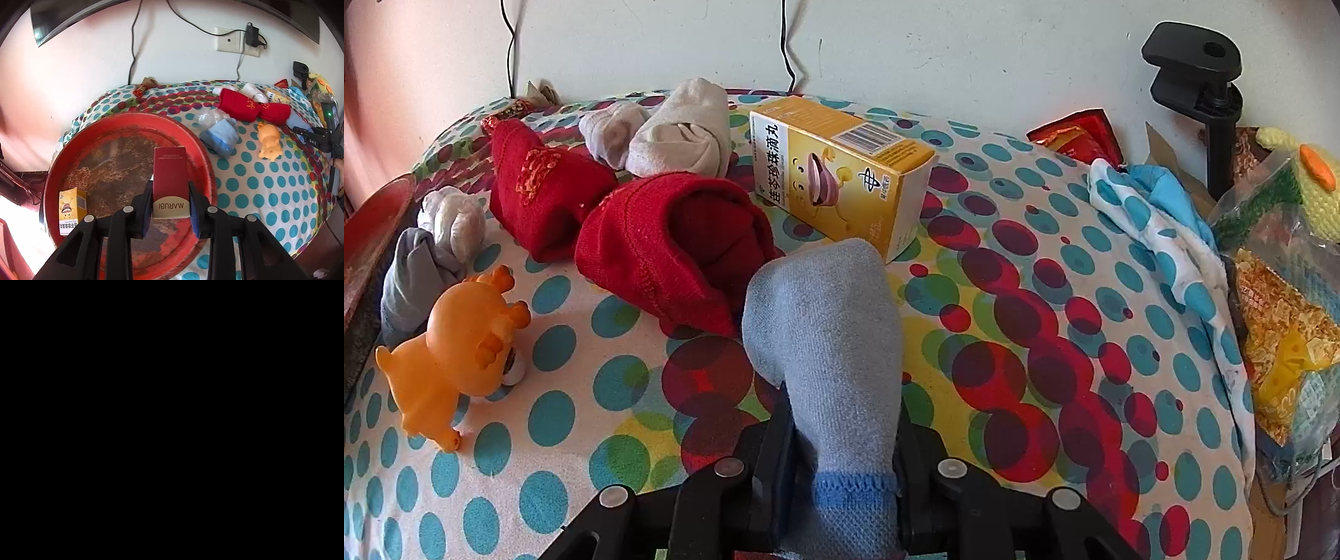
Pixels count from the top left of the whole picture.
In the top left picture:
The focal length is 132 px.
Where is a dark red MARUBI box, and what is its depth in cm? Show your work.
Location: (169, 178)
Edges: (153, 182), (188, 182)
Apparent size = 188 - 153 = 35 px
Actual size ≈ 2.9 cm
Distance from the camera = focal length × actual size / apparent size = 132 × 2.9 / 35 = 10.9 cm
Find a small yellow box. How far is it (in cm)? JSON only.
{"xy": [71, 210], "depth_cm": 15.6}
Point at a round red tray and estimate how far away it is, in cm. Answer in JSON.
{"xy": [70, 151], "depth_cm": 24.4}
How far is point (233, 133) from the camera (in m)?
0.206
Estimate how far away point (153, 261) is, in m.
0.135
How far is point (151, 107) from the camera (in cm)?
33.2
